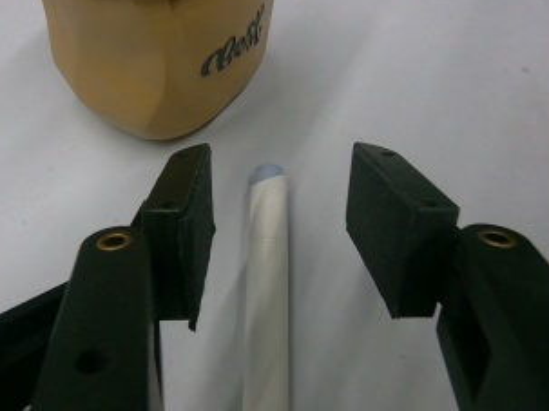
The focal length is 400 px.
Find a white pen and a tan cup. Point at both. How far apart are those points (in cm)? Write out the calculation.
White pen: at (265, 375), depth ≈ 11.0 cm
Tan cup: at (158, 37), depth ≈ 11.0 cm
Gap in the image plane ≈ 10.0 cm
Depth gap = 11.0 − 11.0 = 0.0 cm
Straight-line distance = √(gap in the image plane² + depth gap²) = √(10.0² + 0.0²) = 10.0 cm
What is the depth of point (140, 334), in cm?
5.5
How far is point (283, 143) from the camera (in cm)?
15.3
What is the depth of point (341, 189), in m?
0.145
